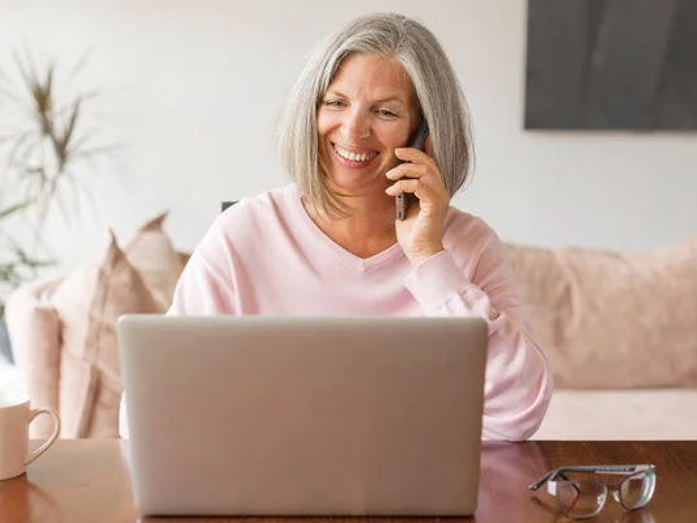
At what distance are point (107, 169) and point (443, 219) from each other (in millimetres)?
2334

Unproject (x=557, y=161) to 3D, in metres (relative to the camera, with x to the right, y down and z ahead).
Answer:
(0.75, -0.36, 3.78)

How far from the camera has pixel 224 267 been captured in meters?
1.66

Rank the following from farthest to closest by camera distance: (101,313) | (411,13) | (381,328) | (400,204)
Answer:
(411,13), (101,313), (400,204), (381,328)

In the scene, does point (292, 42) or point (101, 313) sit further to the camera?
point (292, 42)

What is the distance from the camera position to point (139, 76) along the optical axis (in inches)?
146

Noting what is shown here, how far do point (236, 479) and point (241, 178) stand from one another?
2791 mm

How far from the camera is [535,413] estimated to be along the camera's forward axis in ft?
4.83

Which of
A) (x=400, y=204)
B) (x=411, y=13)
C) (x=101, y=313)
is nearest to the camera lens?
(x=400, y=204)

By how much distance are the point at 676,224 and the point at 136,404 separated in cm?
311

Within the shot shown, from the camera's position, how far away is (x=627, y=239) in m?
3.81

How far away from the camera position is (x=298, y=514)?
1.06m

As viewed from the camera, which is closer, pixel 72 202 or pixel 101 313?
pixel 101 313

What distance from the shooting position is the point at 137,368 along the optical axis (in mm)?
1010

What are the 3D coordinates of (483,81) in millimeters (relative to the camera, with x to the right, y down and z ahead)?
(482, -643, 3755)

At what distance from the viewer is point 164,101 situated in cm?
373

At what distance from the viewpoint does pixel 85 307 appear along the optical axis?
248 cm

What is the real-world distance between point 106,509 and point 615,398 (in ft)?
6.84

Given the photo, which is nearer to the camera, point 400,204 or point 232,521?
point 232,521

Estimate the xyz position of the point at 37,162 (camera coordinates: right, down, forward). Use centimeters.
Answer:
(-110, -35, 374)

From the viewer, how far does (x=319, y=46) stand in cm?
164

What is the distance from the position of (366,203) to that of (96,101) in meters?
2.29

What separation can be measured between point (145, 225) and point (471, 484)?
209 centimetres
